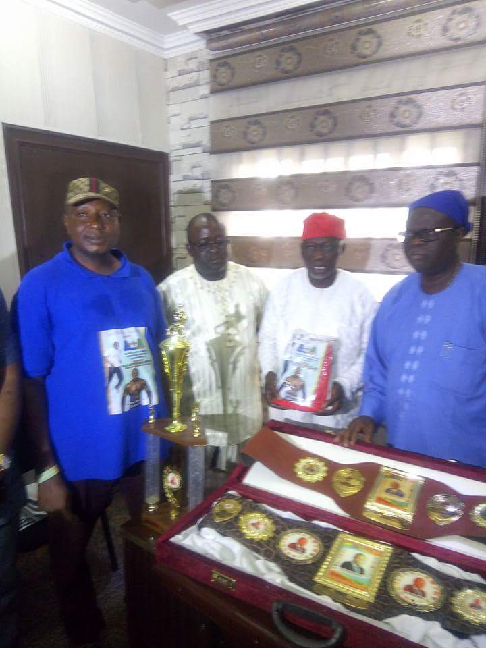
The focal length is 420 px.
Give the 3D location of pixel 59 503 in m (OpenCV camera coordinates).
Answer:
(-0.66, 0.65, 1.50)

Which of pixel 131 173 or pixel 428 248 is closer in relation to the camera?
pixel 428 248

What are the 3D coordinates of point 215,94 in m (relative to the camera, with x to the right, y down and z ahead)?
(-0.19, -1.60, 2.90)

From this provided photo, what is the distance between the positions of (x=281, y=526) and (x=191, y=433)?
0.45 meters

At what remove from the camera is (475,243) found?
215cm

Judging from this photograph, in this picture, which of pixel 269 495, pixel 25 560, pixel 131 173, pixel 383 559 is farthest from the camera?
pixel 131 173

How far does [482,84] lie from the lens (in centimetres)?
205

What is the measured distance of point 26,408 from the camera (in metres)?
1.48

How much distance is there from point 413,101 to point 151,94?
188 centimetres

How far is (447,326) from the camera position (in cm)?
146

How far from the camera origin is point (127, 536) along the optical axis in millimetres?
1384

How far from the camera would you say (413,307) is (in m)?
1.56

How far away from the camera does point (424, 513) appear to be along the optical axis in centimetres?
100

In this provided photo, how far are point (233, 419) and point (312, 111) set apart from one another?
6.17ft

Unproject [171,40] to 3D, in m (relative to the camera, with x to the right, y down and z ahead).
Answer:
(-0.52, -2.06, 3.03)

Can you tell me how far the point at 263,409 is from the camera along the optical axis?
293 centimetres

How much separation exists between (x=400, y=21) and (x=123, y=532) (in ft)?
8.94

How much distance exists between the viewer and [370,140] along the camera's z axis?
239cm

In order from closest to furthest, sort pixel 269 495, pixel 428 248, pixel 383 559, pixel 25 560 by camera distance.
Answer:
pixel 383 559 < pixel 269 495 < pixel 428 248 < pixel 25 560

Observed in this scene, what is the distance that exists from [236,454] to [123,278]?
1.30 meters

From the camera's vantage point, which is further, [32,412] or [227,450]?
[227,450]

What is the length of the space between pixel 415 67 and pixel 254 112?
101cm

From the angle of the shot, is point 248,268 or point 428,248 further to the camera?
point 248,268
